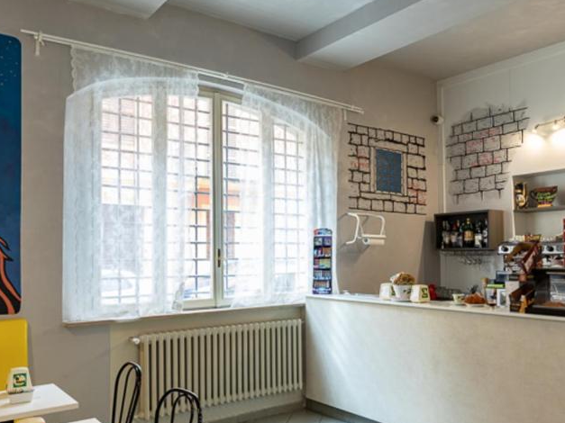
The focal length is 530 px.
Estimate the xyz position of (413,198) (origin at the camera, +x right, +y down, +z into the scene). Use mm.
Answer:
(1426, -141, 5675)

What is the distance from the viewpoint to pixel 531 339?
9.43 ft

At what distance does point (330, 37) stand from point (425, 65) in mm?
1512

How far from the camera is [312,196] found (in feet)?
15.9

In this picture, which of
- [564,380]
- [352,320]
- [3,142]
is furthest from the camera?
[352,320]

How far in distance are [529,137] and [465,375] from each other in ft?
9.41

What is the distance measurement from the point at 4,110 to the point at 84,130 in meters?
0.47

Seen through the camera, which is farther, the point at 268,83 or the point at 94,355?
the point at 268,83

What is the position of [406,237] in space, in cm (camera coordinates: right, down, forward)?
(134, 28, 559)

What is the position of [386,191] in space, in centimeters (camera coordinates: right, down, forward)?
(108, -21, 545)

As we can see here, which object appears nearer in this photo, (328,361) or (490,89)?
(328,361)

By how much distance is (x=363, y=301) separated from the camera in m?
4.08

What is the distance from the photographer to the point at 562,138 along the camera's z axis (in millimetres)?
4802

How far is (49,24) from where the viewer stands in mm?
3744

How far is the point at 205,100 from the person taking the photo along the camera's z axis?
14.5ft

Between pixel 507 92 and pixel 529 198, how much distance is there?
1.13 meters

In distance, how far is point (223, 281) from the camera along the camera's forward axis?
4441 mm

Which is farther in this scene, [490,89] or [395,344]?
[490,89]

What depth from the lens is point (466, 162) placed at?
5.68 meters

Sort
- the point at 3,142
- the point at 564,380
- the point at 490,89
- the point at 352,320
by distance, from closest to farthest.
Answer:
the point at 564,380 → the point at 3,142 → the point at 352,320 → the point at 490,89

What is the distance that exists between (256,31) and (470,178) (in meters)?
2.73

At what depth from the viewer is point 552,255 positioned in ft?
15.3

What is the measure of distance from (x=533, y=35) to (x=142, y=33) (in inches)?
134
